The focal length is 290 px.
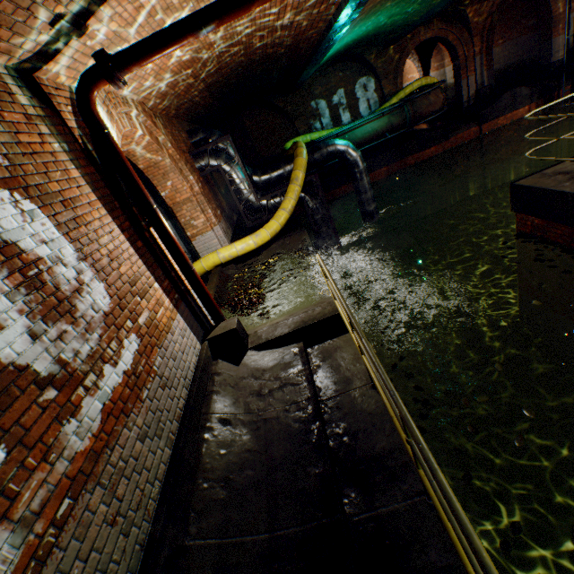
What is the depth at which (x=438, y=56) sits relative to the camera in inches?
981

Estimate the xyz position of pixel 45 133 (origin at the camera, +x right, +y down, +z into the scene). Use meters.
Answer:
(-2.51, -1.60, 2.98)

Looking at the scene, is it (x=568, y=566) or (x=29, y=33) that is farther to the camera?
(x=568, y=566)

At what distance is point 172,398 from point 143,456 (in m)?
0.76

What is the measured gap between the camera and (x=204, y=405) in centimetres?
364

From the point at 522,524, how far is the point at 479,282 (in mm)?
8849

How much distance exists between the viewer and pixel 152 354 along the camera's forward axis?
10.6 ft

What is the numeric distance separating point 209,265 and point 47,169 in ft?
16.6

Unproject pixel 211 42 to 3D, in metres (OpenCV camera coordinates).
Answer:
(-1.41, -4.55, 5.34)

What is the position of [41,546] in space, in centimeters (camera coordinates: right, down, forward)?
(-139, 147, 162)

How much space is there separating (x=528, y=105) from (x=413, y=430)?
20336 millimetres

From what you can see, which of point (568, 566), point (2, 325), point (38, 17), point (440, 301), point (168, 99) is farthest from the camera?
point (440, 301)

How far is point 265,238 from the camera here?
8.05 m

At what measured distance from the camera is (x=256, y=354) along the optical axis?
455cm

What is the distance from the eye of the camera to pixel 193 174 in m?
7.54

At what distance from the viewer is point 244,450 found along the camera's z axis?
10.2ft

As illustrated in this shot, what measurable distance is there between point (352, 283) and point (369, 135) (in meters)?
7.08

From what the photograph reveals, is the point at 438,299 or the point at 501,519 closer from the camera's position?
the point at 501,519

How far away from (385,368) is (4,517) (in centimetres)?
944

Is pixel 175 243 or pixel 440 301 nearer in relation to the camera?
pixel 175 243

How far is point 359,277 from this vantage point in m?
15.6

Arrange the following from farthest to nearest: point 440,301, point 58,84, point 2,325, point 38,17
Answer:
point 440,301 → point 58,84 → point 38,17 → point 2,325

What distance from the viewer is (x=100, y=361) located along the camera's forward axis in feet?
8.25
